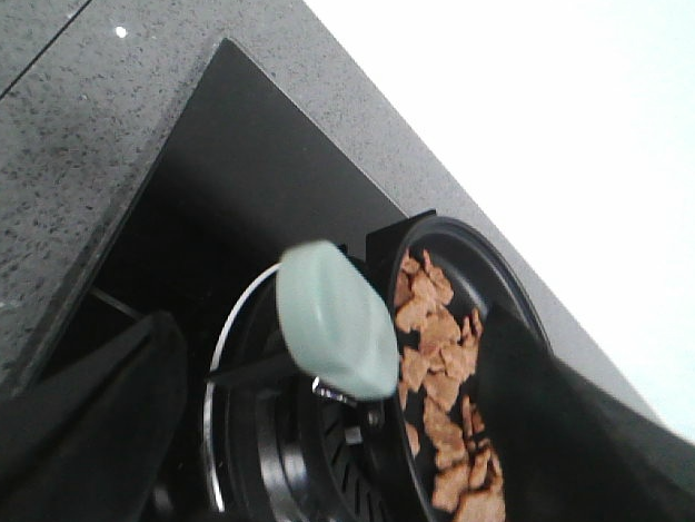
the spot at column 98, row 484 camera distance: 8 cm
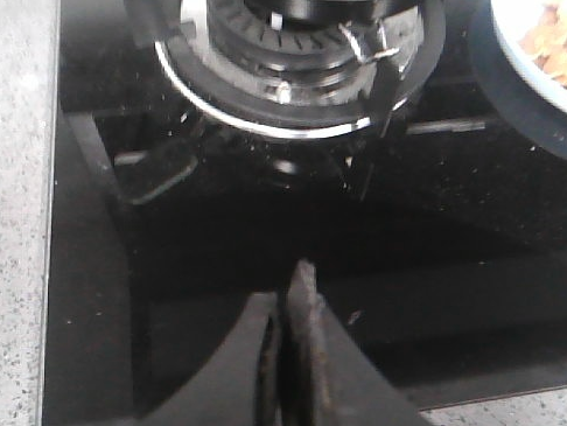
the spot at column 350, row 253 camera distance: 30 cm
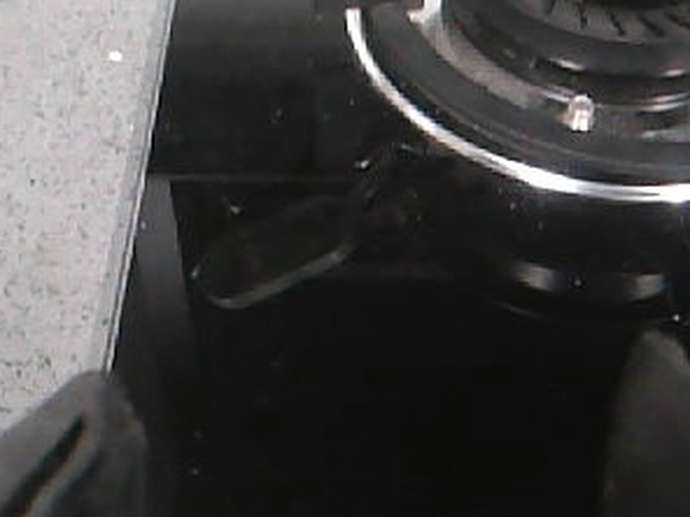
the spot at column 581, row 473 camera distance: 29 cm
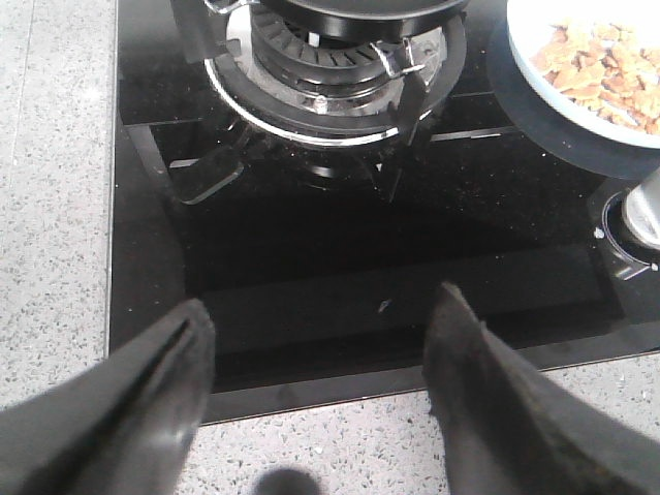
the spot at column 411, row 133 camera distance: 31 cm
